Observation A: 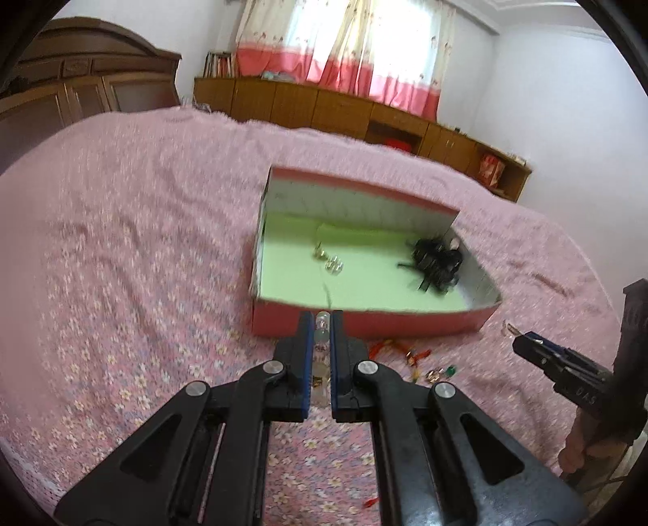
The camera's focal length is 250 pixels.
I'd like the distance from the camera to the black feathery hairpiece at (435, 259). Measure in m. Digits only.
0.297
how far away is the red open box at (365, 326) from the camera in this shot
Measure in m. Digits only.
0.195
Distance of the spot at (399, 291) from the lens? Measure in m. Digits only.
0.281
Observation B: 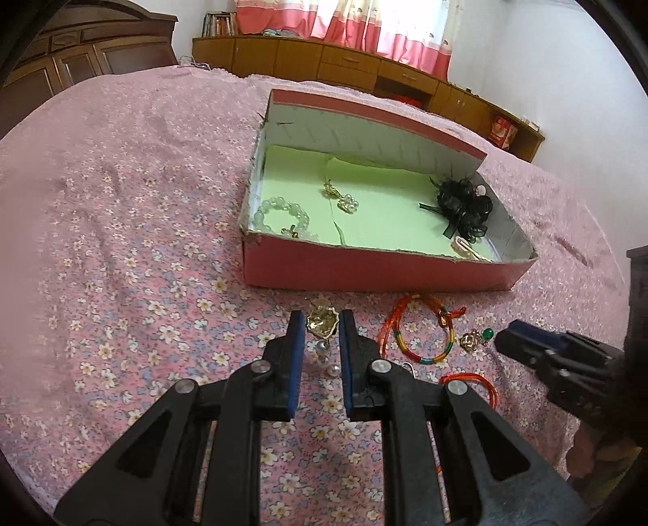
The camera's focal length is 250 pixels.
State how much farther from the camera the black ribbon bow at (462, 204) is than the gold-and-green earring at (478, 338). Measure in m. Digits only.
0.080
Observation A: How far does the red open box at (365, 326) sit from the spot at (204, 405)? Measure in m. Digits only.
0.155
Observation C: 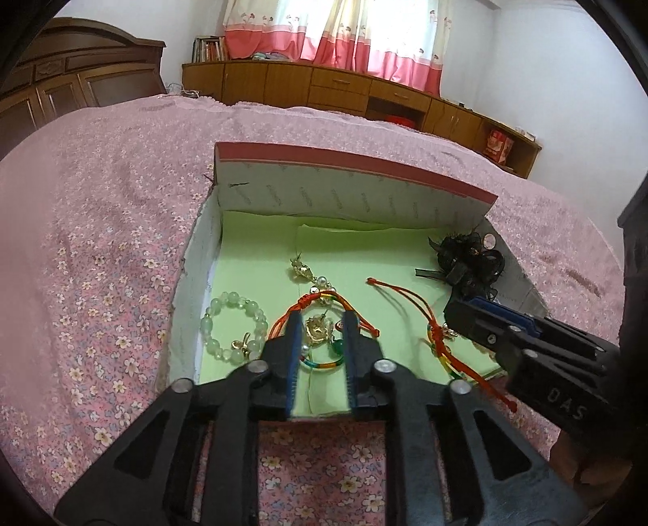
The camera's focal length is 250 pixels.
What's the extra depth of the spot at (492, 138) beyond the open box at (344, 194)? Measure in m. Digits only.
1.391
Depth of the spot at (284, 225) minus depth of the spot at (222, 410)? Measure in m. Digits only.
0.156
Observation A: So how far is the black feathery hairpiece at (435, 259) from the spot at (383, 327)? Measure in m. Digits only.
0.147
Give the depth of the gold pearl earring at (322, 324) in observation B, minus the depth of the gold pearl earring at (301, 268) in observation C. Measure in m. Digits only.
-0.069
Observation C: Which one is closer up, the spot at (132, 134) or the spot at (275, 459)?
spot at (275, 459)
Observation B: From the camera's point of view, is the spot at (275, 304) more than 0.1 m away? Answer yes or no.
yes
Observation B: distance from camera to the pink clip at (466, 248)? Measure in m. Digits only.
0.224
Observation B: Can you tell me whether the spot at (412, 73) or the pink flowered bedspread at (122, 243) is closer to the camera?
pink flowered bedspread at (122, 243)
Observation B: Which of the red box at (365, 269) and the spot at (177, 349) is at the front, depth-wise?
spot at (177, 349)
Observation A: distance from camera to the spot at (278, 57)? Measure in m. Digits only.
1.786
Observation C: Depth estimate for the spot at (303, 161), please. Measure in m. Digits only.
0.177
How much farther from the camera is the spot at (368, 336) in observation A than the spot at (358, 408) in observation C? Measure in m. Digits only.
0.146
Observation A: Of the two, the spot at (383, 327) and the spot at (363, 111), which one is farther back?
spot at (363, 111)
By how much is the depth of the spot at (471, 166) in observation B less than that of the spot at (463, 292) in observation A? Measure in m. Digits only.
0.042
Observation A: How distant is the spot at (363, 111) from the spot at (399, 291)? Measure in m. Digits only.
2.211
